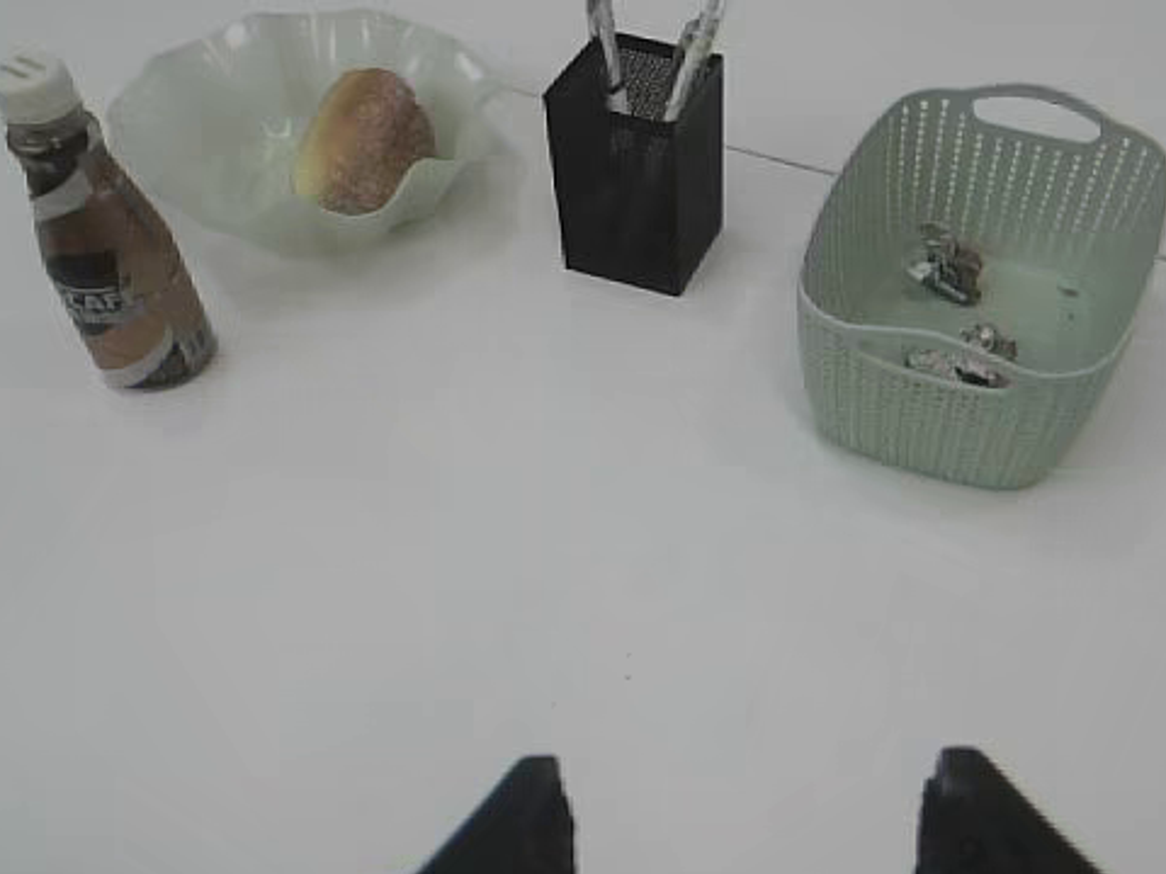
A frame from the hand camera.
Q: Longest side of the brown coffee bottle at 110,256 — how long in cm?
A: 16 centimeters
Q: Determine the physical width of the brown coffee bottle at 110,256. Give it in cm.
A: 5 centimeters
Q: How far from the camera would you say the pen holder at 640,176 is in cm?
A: 61 centimeters
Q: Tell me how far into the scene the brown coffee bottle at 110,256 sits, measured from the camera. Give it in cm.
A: 55 centimeters
